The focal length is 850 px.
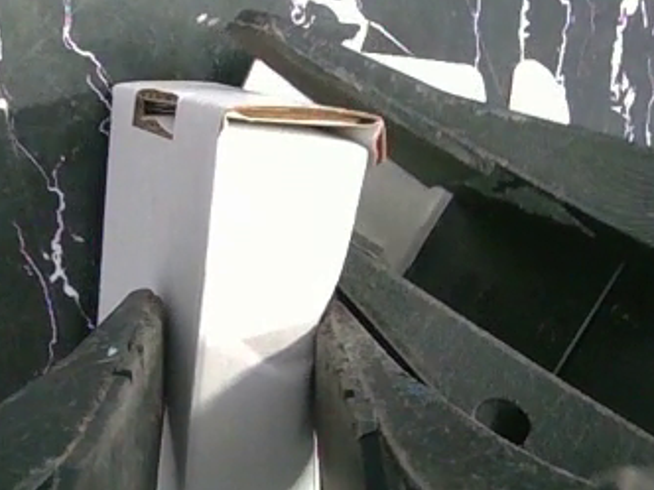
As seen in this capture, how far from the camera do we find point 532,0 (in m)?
0.29

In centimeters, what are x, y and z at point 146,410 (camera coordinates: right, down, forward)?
(-2.4, 2.2, 11.1)

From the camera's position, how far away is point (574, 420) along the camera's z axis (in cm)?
14.5

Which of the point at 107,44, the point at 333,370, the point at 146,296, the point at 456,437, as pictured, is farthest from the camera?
the point at 107,44

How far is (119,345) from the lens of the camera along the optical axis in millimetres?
111

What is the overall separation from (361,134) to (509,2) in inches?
6.93

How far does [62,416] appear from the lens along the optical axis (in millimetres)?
87

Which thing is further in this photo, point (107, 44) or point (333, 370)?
point (107, 44)

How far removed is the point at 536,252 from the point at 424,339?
0.05 meters

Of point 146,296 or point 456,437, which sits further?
point 146,296

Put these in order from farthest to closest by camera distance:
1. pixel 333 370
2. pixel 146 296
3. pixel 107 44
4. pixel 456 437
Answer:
1. pixel 107 44
2. pixel 146 296
3. pixel 333 370
4. pixel 456 437

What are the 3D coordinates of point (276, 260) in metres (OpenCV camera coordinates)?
(-0.008, 0.002, 0.129)

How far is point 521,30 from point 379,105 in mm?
149

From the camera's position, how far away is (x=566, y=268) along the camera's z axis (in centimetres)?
18.3

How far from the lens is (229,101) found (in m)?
0.13

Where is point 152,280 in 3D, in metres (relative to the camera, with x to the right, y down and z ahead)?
(-0.031, 0.006, 0.148)

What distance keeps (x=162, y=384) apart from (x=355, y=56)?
0.245 ft

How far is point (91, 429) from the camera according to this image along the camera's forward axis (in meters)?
0.08

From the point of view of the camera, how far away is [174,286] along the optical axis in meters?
0.14

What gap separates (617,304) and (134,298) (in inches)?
3.76

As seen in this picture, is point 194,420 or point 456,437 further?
point 194,420

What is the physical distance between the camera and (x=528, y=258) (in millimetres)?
190
